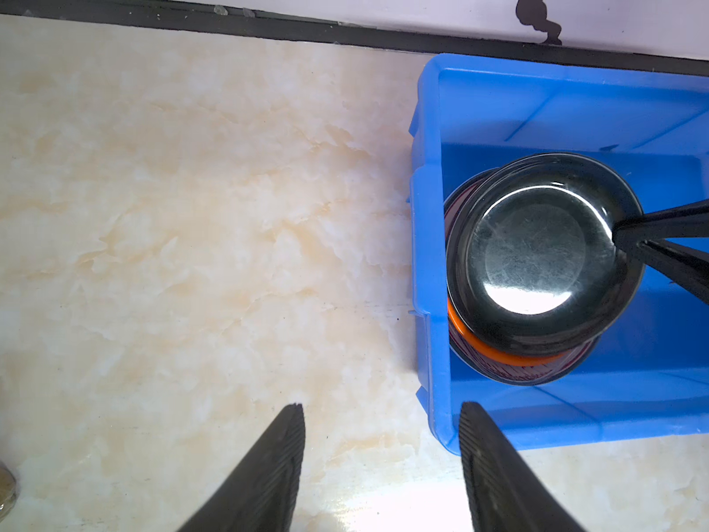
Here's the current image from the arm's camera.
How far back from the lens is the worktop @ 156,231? 0.275m.
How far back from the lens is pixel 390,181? 0.289m.
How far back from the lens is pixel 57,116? 0.280m.
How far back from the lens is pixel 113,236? 0.273m.
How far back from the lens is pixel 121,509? 0.254m.
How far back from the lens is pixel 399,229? 0.284m.
